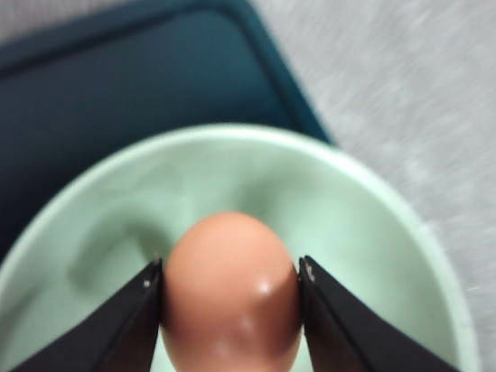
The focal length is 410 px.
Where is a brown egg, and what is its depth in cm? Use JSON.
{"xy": [232, 320], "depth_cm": 9.8}
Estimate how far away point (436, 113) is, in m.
0.22
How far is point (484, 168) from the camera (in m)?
0.22
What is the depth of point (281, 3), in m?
0.21
